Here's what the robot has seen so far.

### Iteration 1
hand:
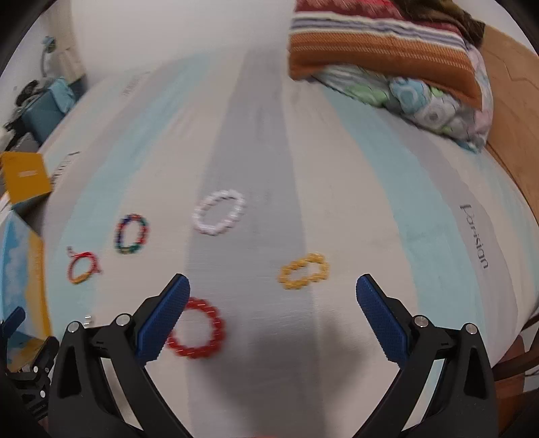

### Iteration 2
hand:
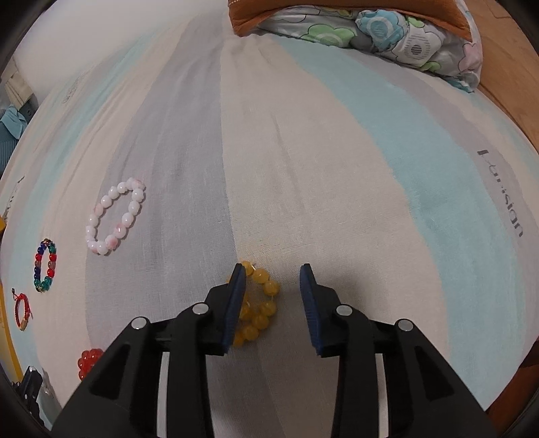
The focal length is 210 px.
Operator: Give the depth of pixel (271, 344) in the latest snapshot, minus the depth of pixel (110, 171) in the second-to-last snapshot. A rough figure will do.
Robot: -224 millimetres
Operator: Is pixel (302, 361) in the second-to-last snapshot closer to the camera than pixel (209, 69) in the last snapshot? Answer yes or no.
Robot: yes
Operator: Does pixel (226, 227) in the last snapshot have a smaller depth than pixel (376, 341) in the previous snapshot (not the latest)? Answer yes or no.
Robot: yes
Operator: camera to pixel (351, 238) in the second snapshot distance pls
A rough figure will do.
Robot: 140 millimetres
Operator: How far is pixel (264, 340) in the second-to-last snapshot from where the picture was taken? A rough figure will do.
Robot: 194 millimetres
